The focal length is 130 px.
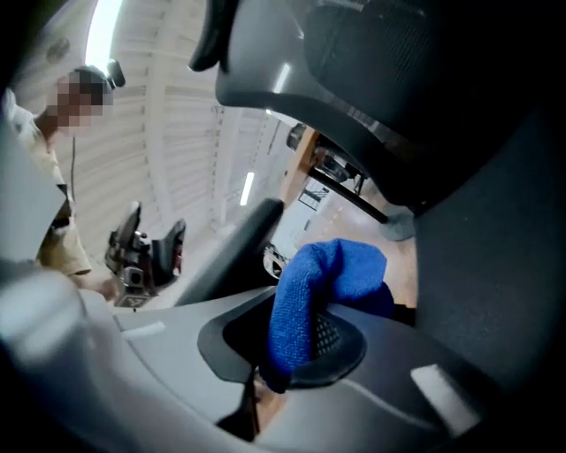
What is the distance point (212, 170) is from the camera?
120.29 inches

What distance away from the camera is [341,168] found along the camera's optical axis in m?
1.447

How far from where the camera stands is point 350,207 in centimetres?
193.2

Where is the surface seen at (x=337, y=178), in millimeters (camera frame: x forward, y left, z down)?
(1550, -662, -560)

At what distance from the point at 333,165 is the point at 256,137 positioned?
140.83 inches

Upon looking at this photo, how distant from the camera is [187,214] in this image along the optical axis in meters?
3.023

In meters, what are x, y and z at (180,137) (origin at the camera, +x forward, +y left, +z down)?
(1.752, 1.818, -1.507)

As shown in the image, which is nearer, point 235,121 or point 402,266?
point 402,266

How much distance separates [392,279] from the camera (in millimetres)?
589

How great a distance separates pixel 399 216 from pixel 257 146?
477.9 cm

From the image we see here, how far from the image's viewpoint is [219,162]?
2.934 metres

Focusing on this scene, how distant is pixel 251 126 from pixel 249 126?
0.088 metres

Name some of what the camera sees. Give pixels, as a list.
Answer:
- cloth [327,284]

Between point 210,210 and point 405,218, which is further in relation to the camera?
point 210,210

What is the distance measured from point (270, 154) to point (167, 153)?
372.4 centimetres

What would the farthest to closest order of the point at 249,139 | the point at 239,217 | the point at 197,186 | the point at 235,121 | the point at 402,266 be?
1. the point at 239,217
2. the point at 249,139
3. the point at 197,186
4. the point at 235,121
5. the point at 402,266

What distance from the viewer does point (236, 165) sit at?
12.759 ft

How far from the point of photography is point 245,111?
106.22 inches
